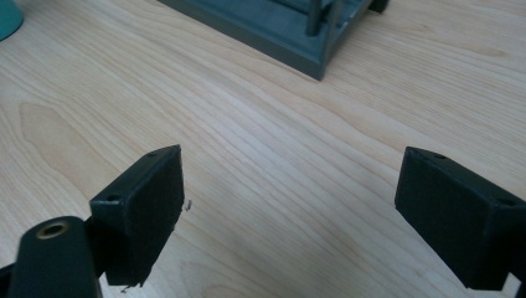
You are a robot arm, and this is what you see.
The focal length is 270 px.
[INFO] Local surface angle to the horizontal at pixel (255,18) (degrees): 21
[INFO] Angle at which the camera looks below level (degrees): 58
